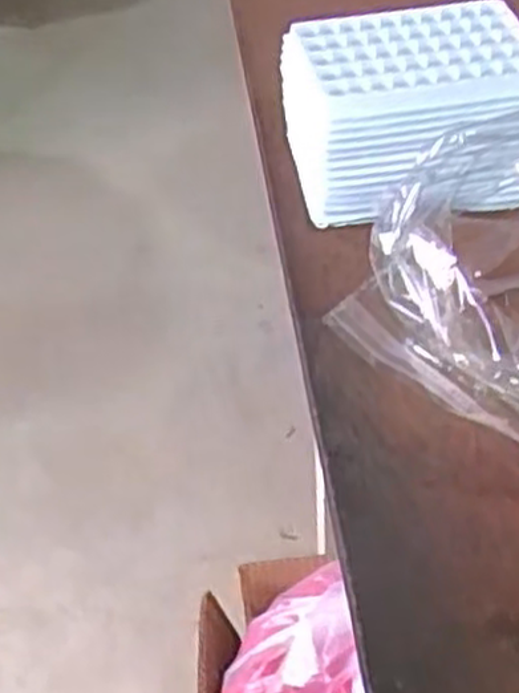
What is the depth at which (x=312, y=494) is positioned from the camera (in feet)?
4.220

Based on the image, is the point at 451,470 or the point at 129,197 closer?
the point at 451,470

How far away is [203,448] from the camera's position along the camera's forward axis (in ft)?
4.504

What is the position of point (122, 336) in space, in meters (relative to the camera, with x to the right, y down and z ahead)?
(-0.220, -0.015, 1.544)

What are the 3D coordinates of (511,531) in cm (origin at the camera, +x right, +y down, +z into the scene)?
(9.8, 7.2, 35.5)

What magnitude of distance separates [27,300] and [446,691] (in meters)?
1.409

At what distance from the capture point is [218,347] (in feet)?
4.963

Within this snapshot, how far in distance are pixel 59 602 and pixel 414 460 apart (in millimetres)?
904

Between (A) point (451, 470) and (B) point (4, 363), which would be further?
(B) point (4, 363)

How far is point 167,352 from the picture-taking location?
59.59 inches

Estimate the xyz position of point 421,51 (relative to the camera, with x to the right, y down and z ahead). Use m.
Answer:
(0.086, -0.156, 0.495)

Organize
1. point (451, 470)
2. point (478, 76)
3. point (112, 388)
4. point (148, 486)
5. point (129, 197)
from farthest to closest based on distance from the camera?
1. point (129, 197)
2. point (112, 388)
3. point (148, 486)
4. point (478, 76)
5. point (451, 470)

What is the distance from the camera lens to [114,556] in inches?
49.50

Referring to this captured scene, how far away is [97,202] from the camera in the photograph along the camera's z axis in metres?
1.778

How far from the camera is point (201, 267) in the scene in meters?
1.652

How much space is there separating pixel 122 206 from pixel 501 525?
1508 millimetres

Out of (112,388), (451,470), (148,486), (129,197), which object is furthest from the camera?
(129,197)

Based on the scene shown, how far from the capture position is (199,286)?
162.2 cm

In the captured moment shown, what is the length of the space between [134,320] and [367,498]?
1226mm

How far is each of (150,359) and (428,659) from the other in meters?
1.211

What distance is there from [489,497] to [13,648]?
957 millimetres

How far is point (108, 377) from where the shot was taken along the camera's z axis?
1.479 m

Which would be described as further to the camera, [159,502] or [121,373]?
[121,373]
